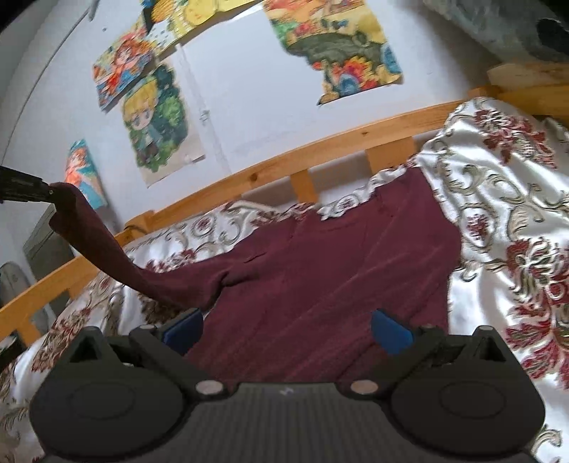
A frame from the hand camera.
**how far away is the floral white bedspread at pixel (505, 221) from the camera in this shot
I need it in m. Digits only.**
0.230

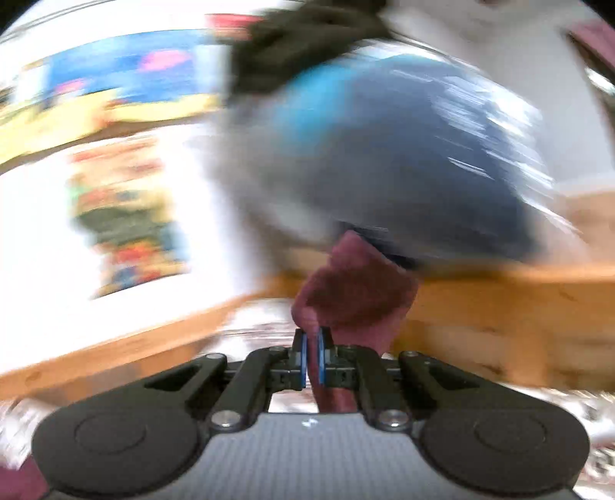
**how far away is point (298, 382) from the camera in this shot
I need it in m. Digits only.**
0.093

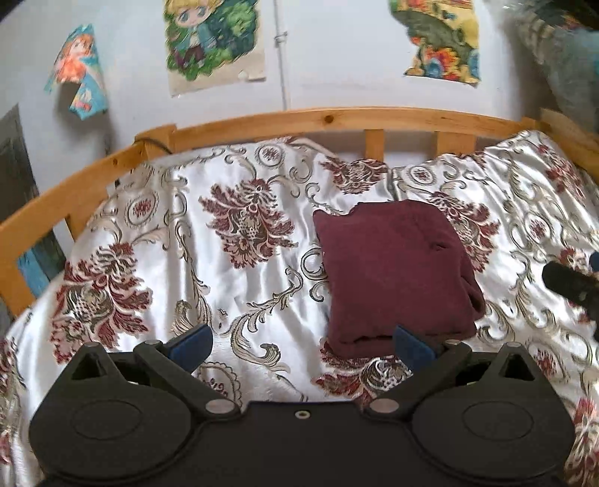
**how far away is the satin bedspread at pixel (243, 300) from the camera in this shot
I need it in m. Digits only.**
0.354

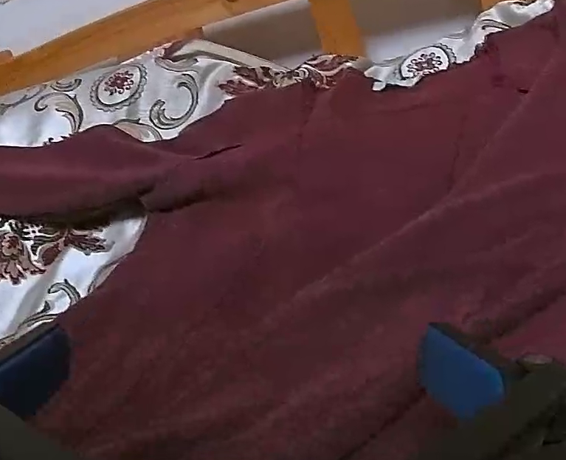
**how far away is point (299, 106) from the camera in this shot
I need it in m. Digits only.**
0.501

